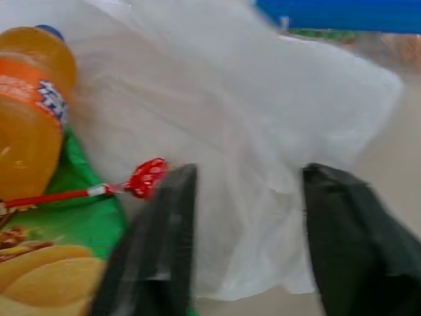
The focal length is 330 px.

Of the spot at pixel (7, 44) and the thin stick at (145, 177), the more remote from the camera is the spot at pixel (7, 44).
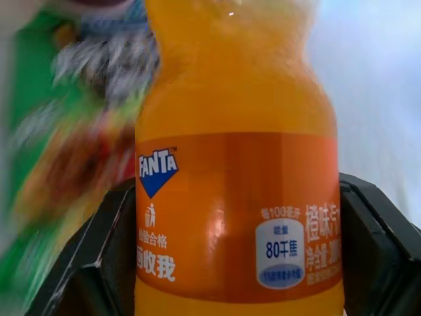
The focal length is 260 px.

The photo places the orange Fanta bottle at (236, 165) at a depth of 59 millimeters.
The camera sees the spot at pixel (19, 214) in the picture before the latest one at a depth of 157 millimeters.
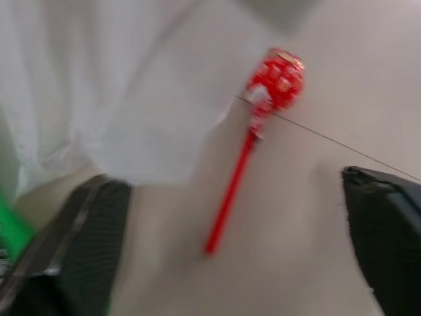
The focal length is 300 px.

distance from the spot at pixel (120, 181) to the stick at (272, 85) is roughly 79 millimeters
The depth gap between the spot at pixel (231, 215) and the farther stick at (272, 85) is 21 millimeters.
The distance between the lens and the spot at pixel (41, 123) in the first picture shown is 166 millimeters.
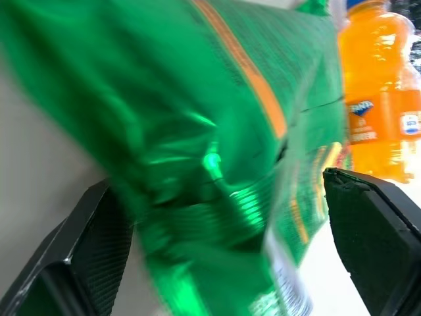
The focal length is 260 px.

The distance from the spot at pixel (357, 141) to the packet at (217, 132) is 174 millimeters.
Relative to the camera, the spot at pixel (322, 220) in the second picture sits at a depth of 63 millimeters.
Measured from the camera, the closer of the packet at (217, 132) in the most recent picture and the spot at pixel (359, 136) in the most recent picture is the packet at (217, 132) in the most recent picture.
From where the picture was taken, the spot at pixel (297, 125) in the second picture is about 63 millimeters away.
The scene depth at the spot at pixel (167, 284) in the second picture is 61 millimeters.
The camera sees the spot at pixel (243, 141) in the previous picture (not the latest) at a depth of 125 millimeters.
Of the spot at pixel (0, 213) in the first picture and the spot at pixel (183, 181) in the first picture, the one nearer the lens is the spot at pixel (183, 181) in the first picture.
